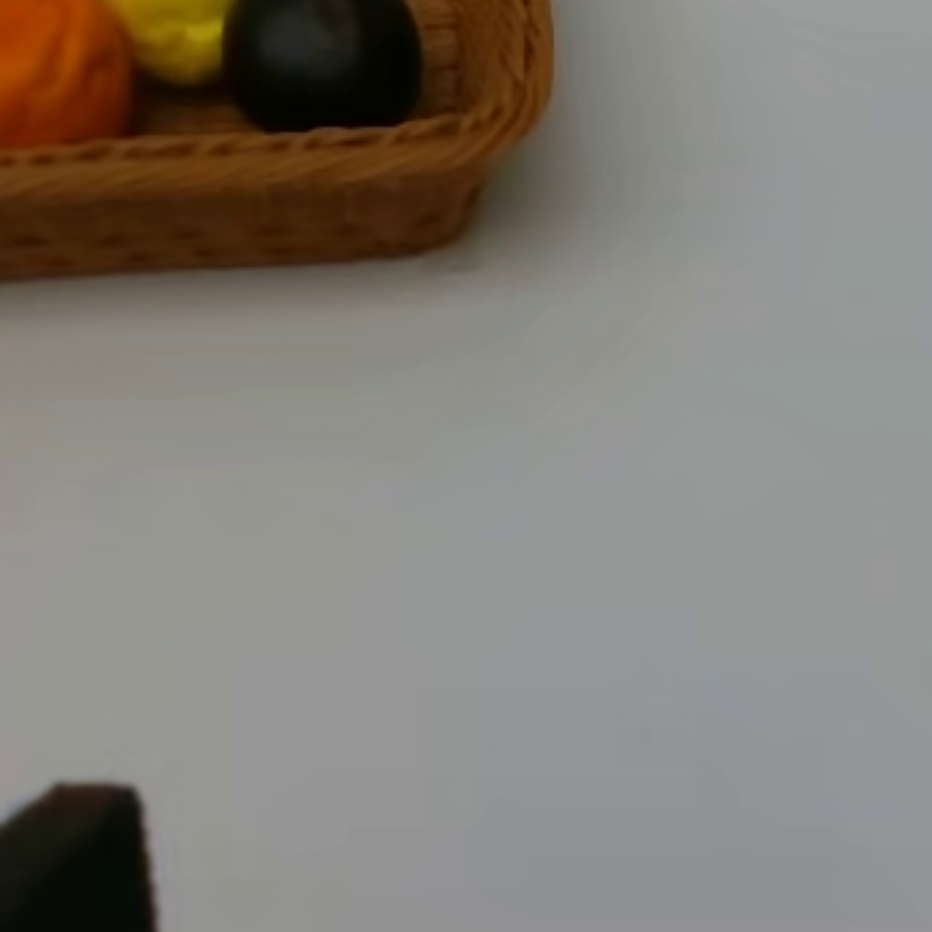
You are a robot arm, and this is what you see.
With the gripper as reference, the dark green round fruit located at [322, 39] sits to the left.
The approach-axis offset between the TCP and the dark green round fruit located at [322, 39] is 423 mm.
